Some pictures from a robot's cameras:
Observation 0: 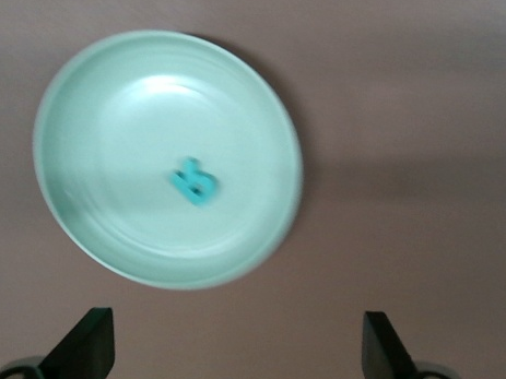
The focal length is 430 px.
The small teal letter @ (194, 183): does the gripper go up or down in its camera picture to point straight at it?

Up.

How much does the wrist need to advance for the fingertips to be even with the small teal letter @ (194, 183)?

16.7 cm.

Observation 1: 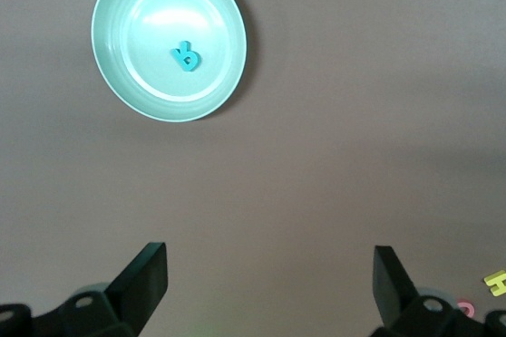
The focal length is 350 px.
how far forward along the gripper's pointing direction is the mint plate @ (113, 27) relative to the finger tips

29.6 cm.

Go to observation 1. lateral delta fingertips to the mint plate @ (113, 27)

Left 21.9 cm.

